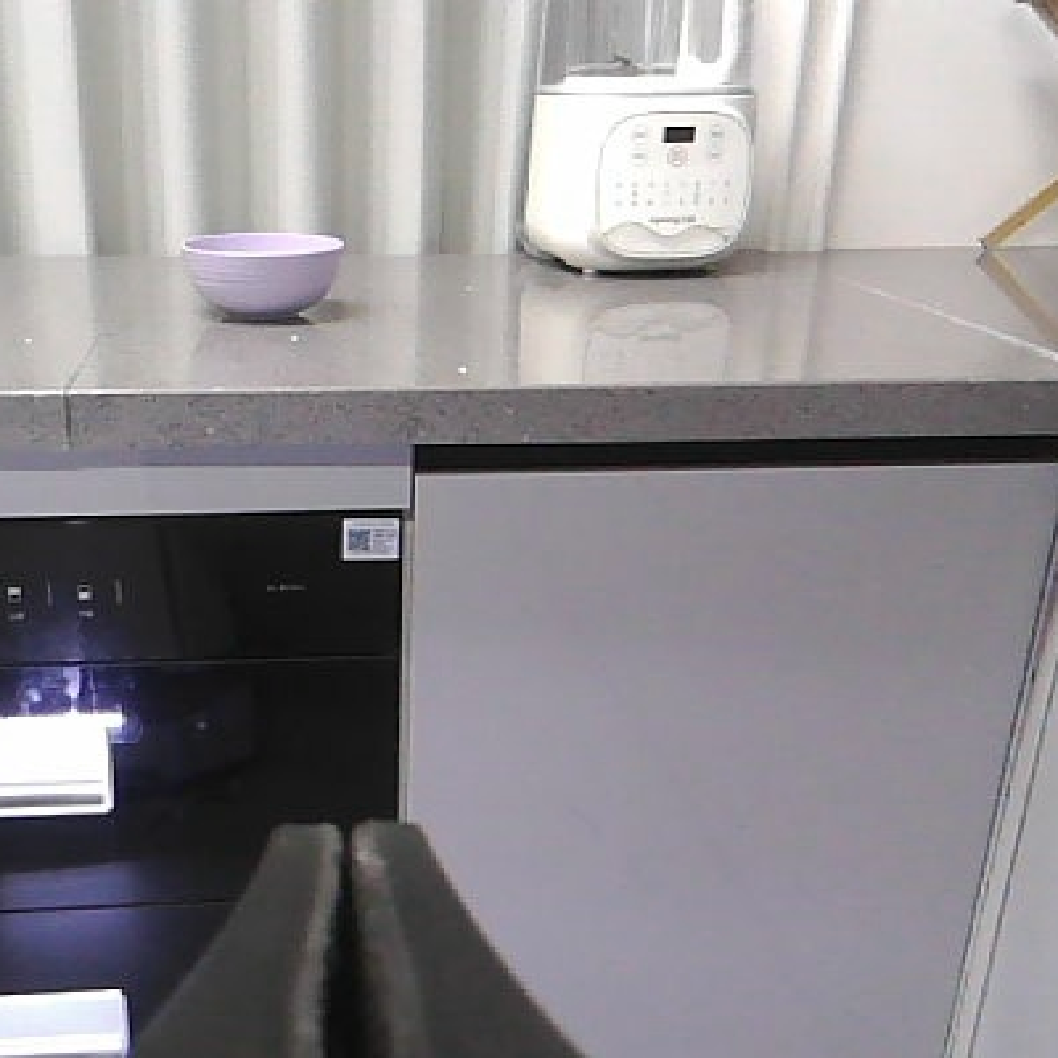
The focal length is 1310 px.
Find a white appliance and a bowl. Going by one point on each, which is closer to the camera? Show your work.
White appliance: at (644, 99), depth ≈ 120.6 cm
Bowl: at (255, 276), depth ≈ 102.0 cm
Compare the depths: 102.0 < 120.6
Answer: bowl
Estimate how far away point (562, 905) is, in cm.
102.8
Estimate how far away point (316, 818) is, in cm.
98.4
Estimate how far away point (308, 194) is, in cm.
140.7
